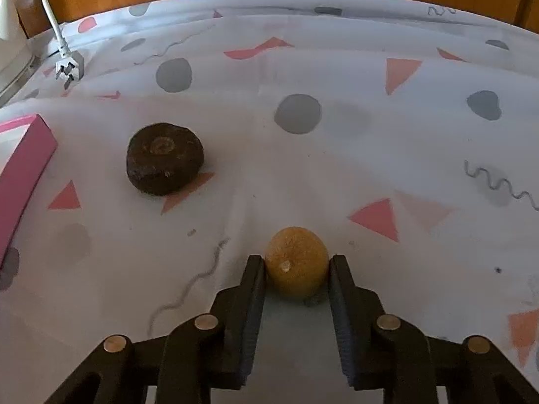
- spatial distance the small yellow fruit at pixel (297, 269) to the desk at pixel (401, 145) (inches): 4.1
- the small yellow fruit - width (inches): 1.0
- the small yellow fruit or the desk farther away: desk
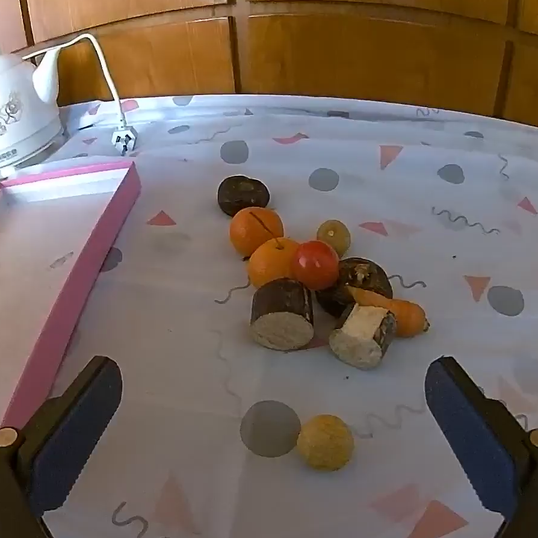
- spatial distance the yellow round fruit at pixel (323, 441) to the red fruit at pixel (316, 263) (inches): 3.9
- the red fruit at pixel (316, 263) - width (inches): 1.1
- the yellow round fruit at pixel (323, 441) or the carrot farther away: carrot
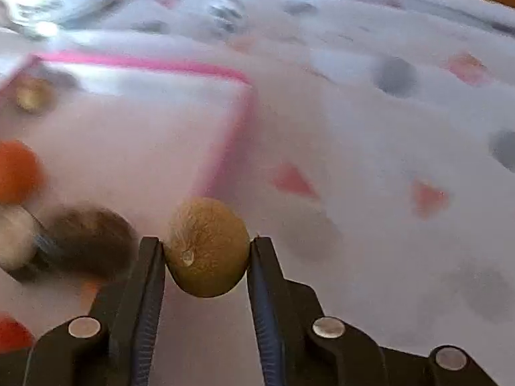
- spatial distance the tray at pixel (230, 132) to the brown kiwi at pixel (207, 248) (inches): 4.7
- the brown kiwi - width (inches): 0.9
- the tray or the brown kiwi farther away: tray
